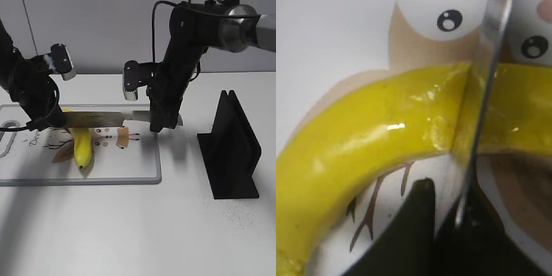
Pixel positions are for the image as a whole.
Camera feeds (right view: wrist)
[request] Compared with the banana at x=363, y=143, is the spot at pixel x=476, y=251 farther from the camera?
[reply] no
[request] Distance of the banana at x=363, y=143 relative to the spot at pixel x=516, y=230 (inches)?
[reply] about 2.6 inches
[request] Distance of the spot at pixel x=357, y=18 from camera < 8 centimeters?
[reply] no
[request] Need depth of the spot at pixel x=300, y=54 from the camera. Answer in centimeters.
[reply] about 15.1 centimeters
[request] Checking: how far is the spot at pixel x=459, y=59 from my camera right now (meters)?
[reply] about 0.140 meters
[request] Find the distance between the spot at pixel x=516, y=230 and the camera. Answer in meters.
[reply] about 0.144 meters
